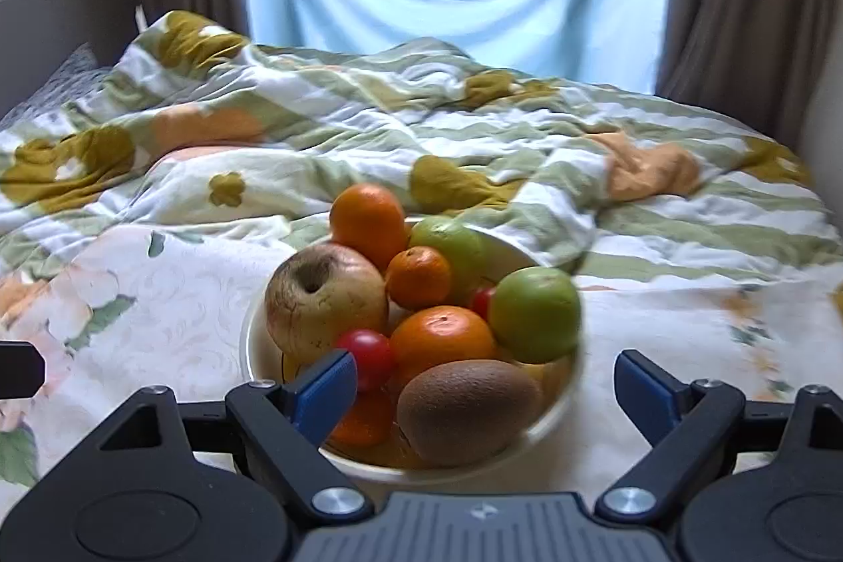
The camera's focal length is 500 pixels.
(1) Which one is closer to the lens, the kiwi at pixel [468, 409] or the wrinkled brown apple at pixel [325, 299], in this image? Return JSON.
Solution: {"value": "kiwi"}
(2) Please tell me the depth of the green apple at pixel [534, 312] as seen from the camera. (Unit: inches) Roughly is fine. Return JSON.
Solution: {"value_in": 10}
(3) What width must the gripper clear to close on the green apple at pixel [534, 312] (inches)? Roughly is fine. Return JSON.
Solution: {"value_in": 2}
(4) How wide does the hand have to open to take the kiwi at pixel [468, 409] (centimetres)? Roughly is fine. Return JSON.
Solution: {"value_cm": 6}
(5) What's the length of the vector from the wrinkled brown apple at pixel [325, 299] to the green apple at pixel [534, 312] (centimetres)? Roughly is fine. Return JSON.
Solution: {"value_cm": 11}
